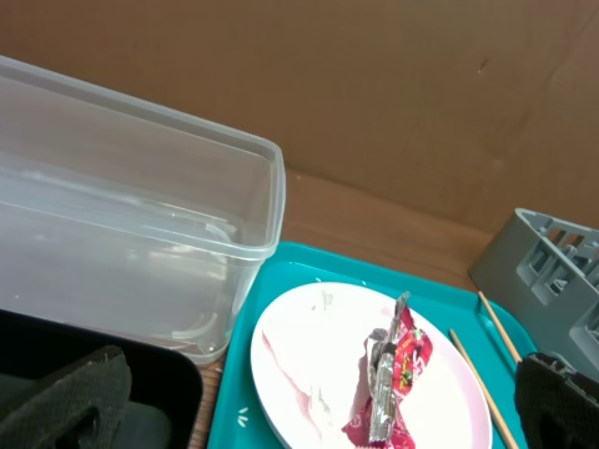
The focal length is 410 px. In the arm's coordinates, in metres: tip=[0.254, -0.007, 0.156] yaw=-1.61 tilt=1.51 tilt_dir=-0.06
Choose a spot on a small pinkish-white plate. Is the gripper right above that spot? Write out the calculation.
Small pinkish-white plate: pixel (446, 413)
Going straight down, the gripper lands: below the image
Offset right in the image ~ 0.160 m
Offset up in the image ~ 0.131 m
Image right, in the arm's axes = (cos(yaw), sin(yaw)) = (cos(-1.61), sin(-1.61)) = (-0.039, -0.999)
Image up, in the arm's axes = (-sin(yaw), cos(yaw)) = (0.999, -0.039)
Move = offset right * image right + offset up * image up = 0.160 * (-0.039, -0.999) + 0.131 * (0.999, -0.039) = (0.125, -0.165) m
Goal = tip + move = (0.254, -0.007) + (0.125, -0.165) = (0.379, -0.172) m
Distance to move = sqrt(0.125**2 + (-0.165)**2) = 0.207 m
Lined up (within 0.02 m)? 0.207 >= 0.02, so no
